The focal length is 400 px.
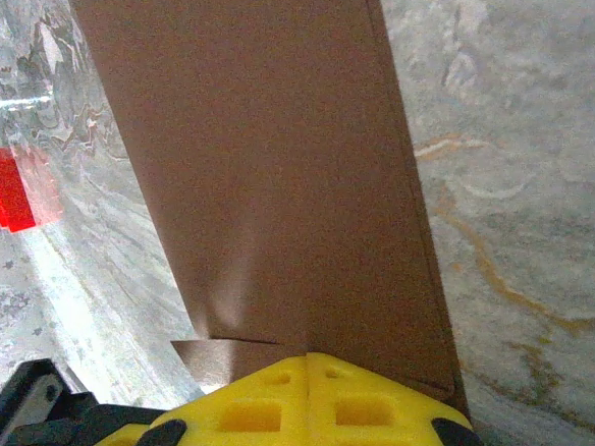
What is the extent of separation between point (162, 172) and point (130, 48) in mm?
34

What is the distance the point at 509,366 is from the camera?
0.184ft

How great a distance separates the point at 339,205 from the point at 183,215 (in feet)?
0.204

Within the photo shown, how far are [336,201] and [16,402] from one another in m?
0.144

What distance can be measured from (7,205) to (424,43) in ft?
1.242

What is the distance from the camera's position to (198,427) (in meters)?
0.062

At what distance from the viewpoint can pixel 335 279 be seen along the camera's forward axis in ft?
0.256

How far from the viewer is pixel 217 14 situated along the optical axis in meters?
0.077

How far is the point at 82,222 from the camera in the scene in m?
0.221

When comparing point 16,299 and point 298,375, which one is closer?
point 298,375

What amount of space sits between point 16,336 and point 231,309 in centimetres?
67.7

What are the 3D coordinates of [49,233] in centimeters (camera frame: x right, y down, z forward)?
(-19.6, 0.9, 31.6)

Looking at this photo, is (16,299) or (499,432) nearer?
(499,432)

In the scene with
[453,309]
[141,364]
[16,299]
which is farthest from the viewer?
[16,299]

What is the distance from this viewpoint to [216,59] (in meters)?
0.082

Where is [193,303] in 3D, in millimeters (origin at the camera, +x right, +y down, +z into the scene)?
(-35, 27, 135)

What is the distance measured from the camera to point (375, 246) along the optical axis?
68 millimetres

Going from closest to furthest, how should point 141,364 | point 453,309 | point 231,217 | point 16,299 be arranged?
point 453,309 → point 231,217 → point 141,364 → point 16,299

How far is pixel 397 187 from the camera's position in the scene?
0.060 meters

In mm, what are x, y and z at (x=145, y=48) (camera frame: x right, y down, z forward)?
(-39, -45, 102)

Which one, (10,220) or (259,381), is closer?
(259,381)

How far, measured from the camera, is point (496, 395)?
0.195 feet

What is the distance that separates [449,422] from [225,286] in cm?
6.9
